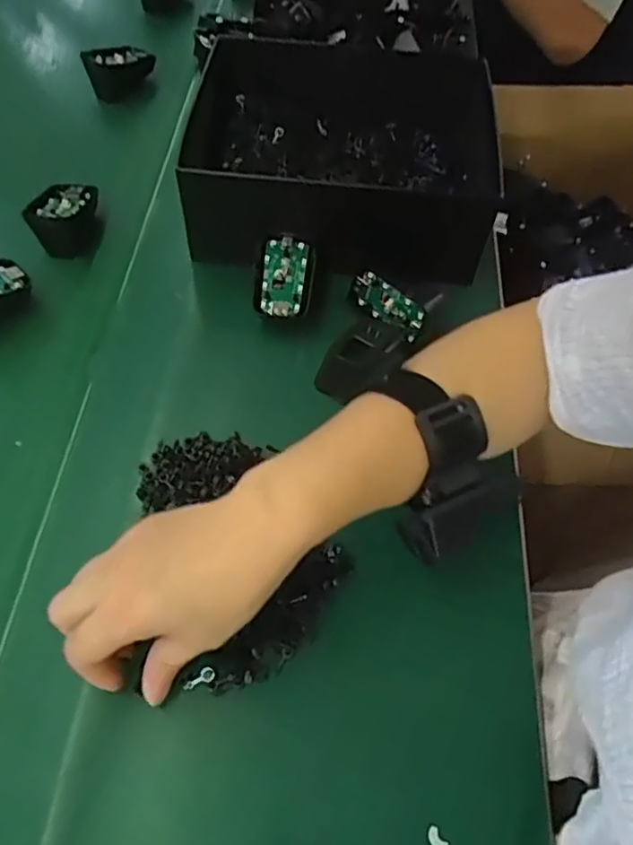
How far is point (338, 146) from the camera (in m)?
0.47
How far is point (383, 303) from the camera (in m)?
0.46
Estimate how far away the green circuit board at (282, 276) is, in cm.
46.9
